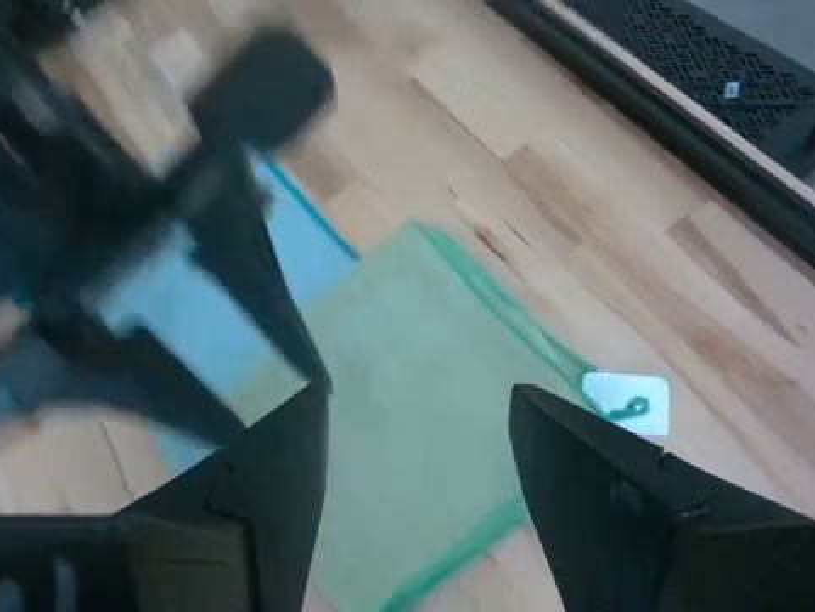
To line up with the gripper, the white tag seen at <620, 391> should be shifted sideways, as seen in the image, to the left.
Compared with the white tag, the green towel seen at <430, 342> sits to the left in the photo.
